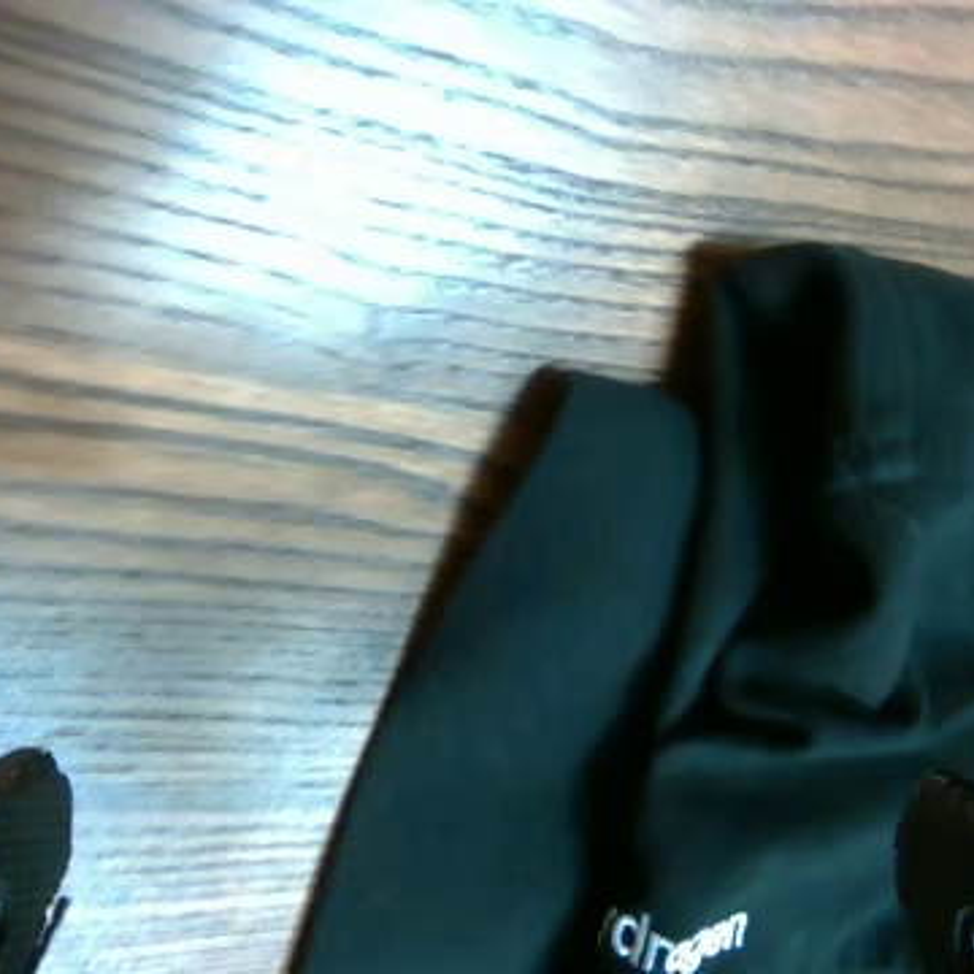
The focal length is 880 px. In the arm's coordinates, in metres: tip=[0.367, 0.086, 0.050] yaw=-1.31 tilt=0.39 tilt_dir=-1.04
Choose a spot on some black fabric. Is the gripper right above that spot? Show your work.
Black fabric: pixel (664, 688)
Going straight down, the gripper lands at: (351, 573)
Offset right in the picture ~ 0.054 m
Offset up in the picture ~ -0.026 m
Picture right, in the arm's axes = (cos(yaw), sin(yaw)) = (cos(-1.31), sin(-1.31)) = (0.258, -0.966)
Picture up, in the arm's axes = (-sin(yaw), cos(yaw)) = (0.966, 0.258)
Move = offset right * picture right + offset up * picture up = 0.054 * (0.258, -0.966) + (-0.026) * (0.966, 0.258) = (-0.011, -0.059) m
New position = tip + move = (0.367, 0.086) + (-0.011, -0.059) = (0.356, 0.027) m
Length of the move = sqrt((-0.011)**2 + (-0.059)**2) = 0.060 m
Lined up (within 0.02 m)? 0.060 >= 0.02, so no
